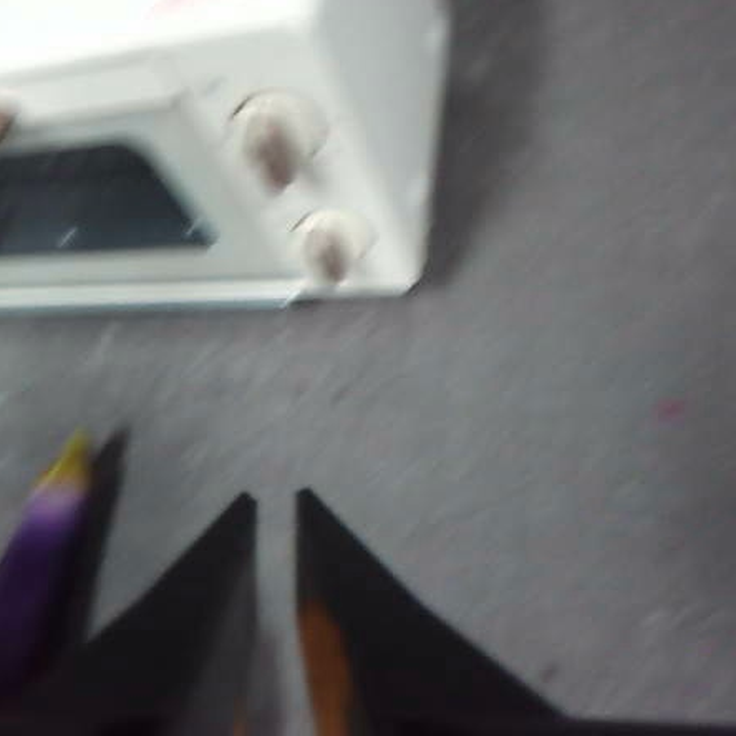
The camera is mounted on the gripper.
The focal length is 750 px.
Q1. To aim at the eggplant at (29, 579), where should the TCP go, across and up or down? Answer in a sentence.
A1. Go 124 mm to the left and 180 mm down.

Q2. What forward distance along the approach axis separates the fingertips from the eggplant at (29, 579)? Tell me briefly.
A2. Around 205 mm to go.

